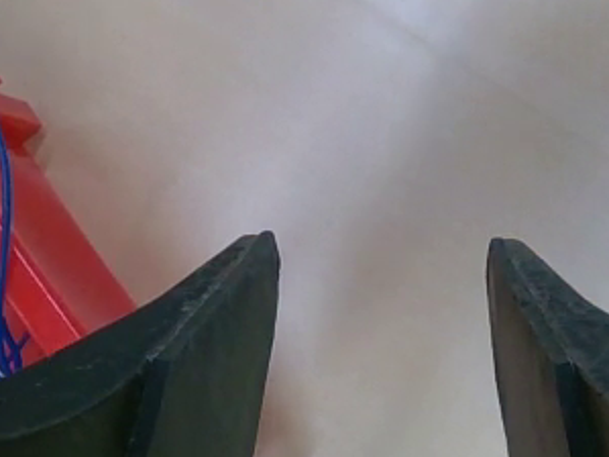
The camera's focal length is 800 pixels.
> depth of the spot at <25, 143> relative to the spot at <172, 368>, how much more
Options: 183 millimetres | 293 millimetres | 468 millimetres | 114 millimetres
183 millimetres
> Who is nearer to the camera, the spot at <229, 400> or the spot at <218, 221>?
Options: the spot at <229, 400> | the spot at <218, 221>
the spot at <229, 400>
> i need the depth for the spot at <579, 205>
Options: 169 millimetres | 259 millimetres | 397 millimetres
259 millimetres
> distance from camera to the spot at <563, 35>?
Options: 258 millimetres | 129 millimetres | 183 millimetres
258 millimetres
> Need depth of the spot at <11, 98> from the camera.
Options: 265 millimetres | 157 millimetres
265 millimetres
